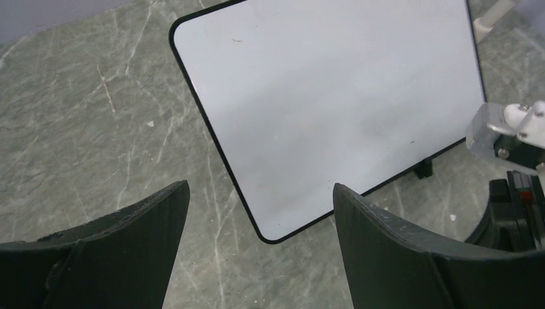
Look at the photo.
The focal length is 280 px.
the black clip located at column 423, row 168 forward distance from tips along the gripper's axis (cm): 17.7
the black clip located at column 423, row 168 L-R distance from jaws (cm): 23.9 to the right
